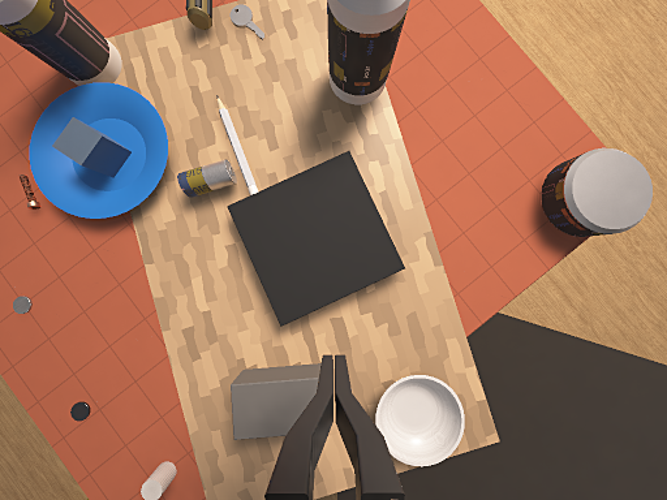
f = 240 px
Camera-to-pencil near (237, 149) range in m? Just the number. 0.260
Estimate depth: the spot at pixel (279, 160). Measure in m. Just the number. 0.269
How do the cap near (158, 481) and the spot at pixel (575, 487) compare, which is closer to the camera? cap near (158, 481)
distance camera the spot at pixel (654, 236)
Measure in m. Just the number. 1.005
